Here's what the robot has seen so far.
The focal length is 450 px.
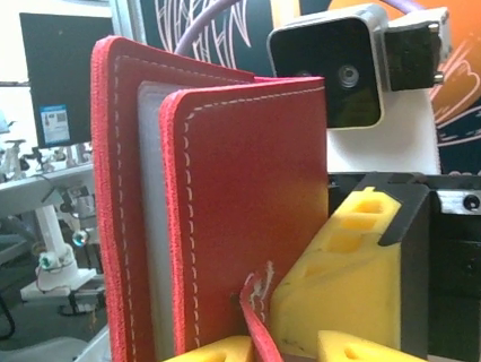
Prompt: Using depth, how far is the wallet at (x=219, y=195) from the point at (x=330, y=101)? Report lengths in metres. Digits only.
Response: 0.108

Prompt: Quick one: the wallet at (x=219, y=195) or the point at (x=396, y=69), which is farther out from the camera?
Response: point at (x=396, y=69)

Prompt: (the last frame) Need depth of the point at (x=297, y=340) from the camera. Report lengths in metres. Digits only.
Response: 0.104

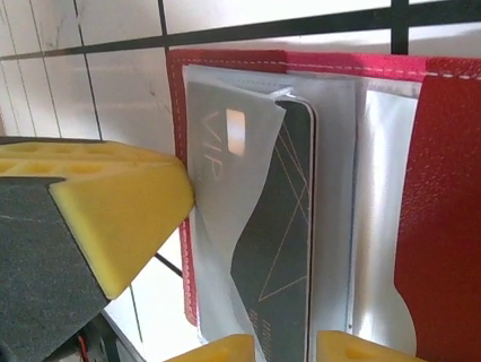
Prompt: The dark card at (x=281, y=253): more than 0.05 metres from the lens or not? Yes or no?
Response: yes

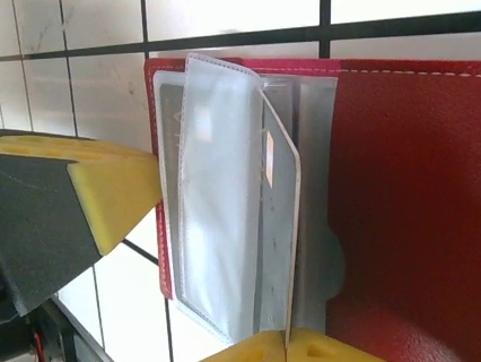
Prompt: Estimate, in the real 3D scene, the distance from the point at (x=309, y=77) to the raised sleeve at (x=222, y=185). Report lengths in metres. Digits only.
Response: 0.042

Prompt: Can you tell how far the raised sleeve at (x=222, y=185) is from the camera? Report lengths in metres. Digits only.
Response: 0.135

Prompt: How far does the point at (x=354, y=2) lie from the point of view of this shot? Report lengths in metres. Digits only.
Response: 0.106

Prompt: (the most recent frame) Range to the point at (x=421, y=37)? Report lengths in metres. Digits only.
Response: 0.094

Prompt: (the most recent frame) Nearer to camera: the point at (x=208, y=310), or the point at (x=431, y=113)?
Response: point at (x=431, y=113)

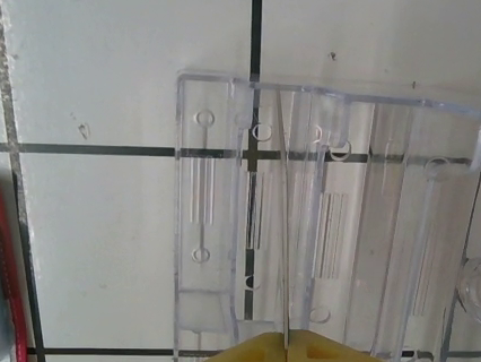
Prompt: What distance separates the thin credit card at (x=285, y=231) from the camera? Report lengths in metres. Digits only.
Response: 0.199

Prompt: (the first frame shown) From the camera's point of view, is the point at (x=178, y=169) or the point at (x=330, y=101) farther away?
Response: point at (x=330, y=101)

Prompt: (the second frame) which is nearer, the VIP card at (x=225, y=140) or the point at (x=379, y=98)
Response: point at (x=379, y=98)

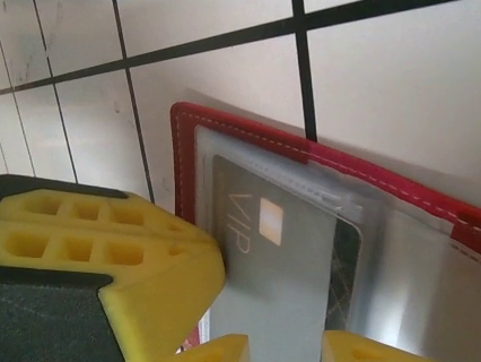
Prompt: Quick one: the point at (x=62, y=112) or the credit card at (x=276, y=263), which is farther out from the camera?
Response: point at (x=62, y=112)

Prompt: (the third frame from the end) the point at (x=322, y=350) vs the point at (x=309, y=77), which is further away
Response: point at (x=309, y=77)

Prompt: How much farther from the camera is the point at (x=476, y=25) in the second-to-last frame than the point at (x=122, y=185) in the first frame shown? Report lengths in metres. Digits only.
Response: 0.091

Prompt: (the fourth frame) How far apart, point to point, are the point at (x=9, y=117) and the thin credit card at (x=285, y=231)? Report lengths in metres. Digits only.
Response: 0.124

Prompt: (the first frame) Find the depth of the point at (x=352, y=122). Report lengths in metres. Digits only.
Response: 0.178

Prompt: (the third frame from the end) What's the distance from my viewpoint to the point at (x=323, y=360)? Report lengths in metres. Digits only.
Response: 0.074

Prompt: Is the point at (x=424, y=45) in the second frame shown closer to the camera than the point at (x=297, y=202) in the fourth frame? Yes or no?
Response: yes

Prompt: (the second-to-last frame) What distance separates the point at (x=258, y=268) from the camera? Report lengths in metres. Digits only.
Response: 0.205

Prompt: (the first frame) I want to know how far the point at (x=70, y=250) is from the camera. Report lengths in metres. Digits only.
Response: 1.335

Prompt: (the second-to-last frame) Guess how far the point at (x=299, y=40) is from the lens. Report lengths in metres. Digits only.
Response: 0.177

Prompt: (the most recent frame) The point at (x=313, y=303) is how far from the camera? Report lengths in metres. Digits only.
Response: 0.116

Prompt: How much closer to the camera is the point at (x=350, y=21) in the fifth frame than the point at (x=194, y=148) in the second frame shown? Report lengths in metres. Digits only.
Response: 0.038

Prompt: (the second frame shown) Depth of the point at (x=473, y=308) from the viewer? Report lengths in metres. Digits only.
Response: 0.072

